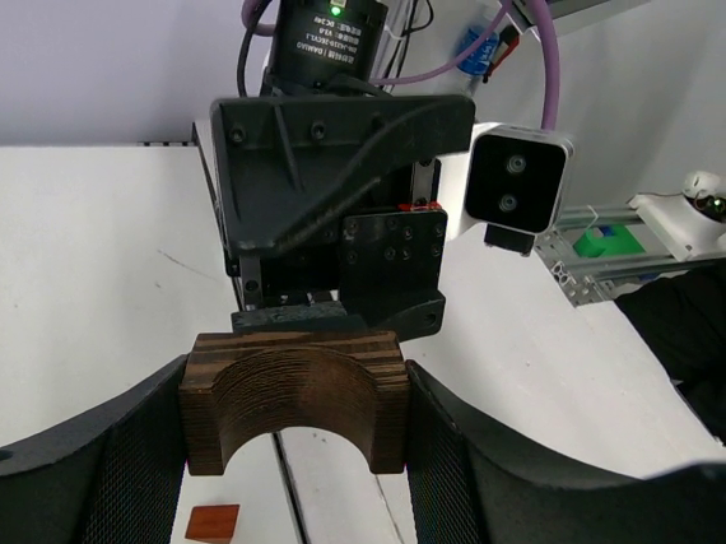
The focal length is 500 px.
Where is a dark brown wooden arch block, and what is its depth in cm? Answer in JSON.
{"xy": [249, 385], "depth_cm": 14.1}
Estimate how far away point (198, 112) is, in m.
0.798
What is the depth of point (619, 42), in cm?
103.7
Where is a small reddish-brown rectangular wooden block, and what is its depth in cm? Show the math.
Location: (212, 522)
Endpoints: (190, 517), (235, 526)
Apparent span = sqrt((235 - 190)^2 + (526 - 517)^2) = 46 px
Actual span ≈ 4.5 cm
Distance = focal length * actual span / apparent span = 500 * 4.5 / 46 = 48.9 cm
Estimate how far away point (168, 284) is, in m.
0.618
